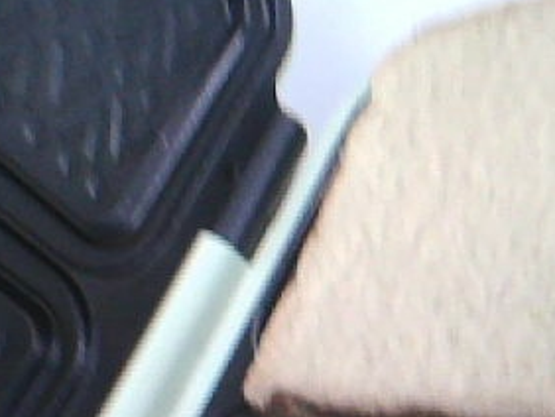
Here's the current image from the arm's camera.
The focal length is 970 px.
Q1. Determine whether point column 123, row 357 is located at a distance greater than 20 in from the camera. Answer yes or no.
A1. No.

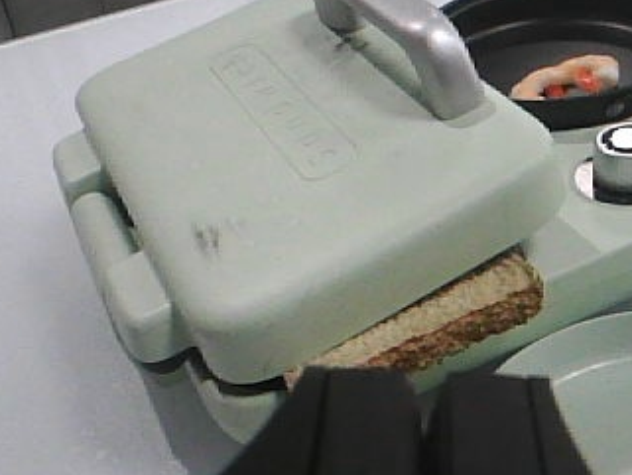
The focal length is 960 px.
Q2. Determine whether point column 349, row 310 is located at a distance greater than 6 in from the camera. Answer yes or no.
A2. Yes.

